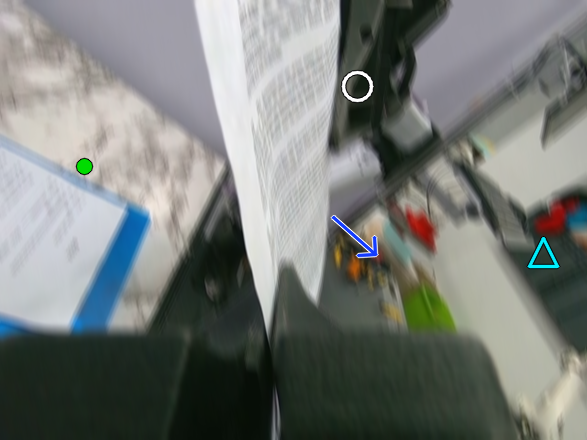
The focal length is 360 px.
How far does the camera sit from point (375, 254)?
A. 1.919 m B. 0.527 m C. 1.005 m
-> C
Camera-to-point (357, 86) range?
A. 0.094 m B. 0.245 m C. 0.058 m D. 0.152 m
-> B
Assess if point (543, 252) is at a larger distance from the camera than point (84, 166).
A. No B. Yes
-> B
